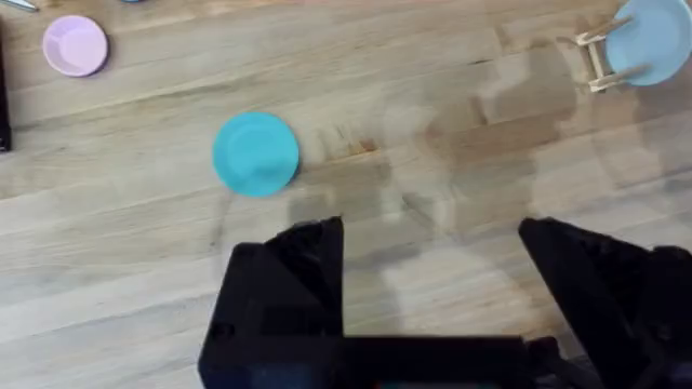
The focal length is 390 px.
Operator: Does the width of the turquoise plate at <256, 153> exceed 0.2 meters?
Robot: no
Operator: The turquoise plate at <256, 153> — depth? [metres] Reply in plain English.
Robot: Somewhere near 0.538 meters.
